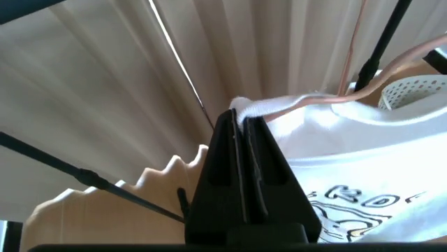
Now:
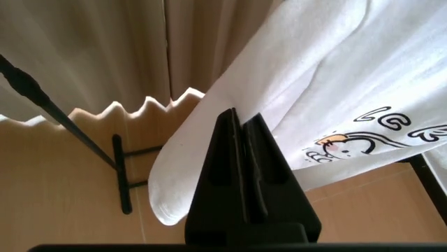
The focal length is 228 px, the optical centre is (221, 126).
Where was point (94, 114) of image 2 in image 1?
[160, 170]
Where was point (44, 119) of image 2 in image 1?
[124, 182]
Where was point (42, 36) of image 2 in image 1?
[107, 125]
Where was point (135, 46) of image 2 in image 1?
[176, 111]
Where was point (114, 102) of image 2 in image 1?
[174, 156]
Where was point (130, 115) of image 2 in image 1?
[188, 165]
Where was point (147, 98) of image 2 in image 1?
[200, 146]
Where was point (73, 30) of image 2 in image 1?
[126, 114]
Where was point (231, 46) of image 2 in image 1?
[260, 85]
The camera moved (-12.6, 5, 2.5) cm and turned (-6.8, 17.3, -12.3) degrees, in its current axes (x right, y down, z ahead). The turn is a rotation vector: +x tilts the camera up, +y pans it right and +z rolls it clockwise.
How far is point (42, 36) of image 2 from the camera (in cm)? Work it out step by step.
Match in image 1: (107, 125)
Lens distortion: small
Without the rotation = (107, 125) rotated by (6.8, -17.3, 12.3) degrees = (7, 55)
Parallax in x = 7 - 42 = -35 px
Pixels from centre = 7 - 221 = -214 px
Depth = (focal length * move right - pixels from centre * move ahead) / parallax = (228 * (-12.6) - (-214) * 2.5) / (-35) = (-2872.8 - (-535)) / (-35) = -2337.8 / (-35) = 66.8 cm
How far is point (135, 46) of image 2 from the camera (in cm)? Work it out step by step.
Match in image 1: (176, 111)
Lens distortion: small
Without the rotation = (176, 111) rotated by (6.8, -17.3, 12.3) degrees = (104, 62)
Parallax in x = 104 - 135 = -31 px
Pixels from centre = 104 - 221 = -117 px
Depth = (focal length * move right - pixels from centre * move ahead) / parallax = (228 * (-12.6) - (-117) * 2.5) / (-31) = (-2872.8 - (-292.5)) / (-31) = -2580.3 / (-31) = 83.2 cm
